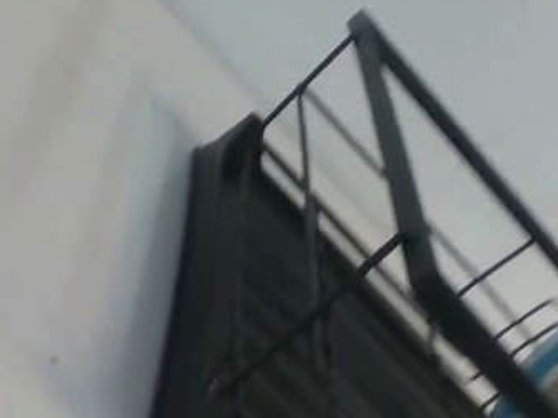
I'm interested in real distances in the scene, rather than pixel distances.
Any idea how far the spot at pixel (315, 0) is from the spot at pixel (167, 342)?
0.359 m.

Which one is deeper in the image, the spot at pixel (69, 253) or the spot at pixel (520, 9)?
The spot at pixel (520, 9).

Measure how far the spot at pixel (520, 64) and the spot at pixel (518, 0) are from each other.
0.049 m.

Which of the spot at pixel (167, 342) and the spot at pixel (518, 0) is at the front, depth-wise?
The spot at pixel (167, 342).

